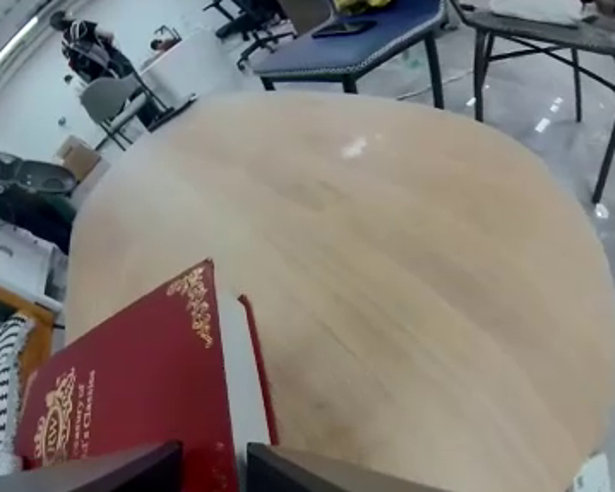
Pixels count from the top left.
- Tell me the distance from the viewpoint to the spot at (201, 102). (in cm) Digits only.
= 58.9
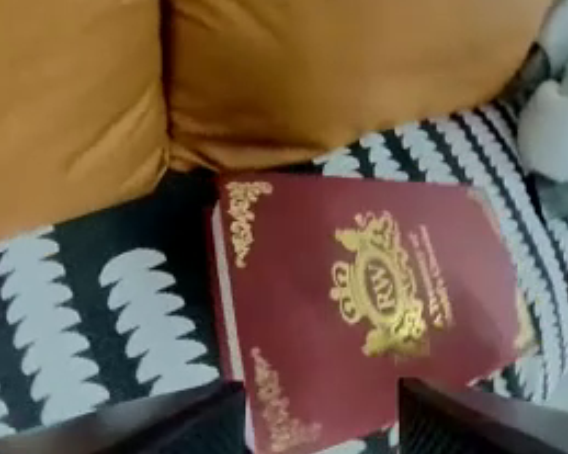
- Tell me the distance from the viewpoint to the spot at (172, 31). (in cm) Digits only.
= 17.9
